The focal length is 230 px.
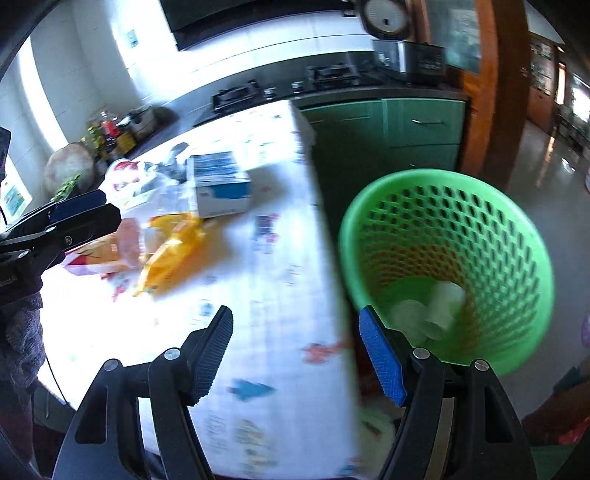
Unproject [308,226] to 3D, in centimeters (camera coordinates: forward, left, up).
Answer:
(22.2, -1.4, 2.5)

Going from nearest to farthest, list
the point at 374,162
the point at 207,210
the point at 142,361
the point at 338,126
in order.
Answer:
1. the point at 142,361
2. the point at 207,210
3. the point at 338,126
4. the point at 374,162

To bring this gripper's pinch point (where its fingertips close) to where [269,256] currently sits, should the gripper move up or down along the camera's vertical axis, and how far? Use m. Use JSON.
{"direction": "up", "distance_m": 0.032}

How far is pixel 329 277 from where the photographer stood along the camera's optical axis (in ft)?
0.60

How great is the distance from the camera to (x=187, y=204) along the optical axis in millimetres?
268

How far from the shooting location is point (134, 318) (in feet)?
0.64

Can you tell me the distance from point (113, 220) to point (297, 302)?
0.14 m

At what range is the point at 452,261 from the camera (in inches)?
13.11

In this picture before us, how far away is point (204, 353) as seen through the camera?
0.246 ft

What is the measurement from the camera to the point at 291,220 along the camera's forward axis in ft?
0.76

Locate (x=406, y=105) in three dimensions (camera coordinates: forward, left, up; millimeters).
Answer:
(622, -404, 523)

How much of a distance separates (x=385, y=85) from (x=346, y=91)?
0.18 meters

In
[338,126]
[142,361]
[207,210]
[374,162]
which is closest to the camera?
[142,361]

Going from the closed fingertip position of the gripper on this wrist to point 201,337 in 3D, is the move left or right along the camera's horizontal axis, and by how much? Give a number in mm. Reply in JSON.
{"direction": "left", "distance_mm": 39}

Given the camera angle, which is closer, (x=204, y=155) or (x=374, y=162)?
(x=204, y=155)

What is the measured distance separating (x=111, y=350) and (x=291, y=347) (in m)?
0.21

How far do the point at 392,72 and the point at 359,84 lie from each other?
0.17 meters

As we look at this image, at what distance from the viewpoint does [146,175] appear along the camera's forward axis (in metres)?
0.34

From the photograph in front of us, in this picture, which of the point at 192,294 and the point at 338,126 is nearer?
the point at 192,294

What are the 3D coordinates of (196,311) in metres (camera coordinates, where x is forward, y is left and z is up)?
(0.188, 0.088, -0.054)

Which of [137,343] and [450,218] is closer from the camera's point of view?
[137,343]

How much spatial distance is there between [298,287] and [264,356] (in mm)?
61

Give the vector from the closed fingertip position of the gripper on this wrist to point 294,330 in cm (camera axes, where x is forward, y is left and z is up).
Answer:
(3.1, 0.1, -2.1)

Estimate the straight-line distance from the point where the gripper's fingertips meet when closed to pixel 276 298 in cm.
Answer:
5.3

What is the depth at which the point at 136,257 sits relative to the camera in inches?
8.95

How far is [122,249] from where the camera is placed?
20.6cm

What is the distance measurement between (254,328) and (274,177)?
0.663ft
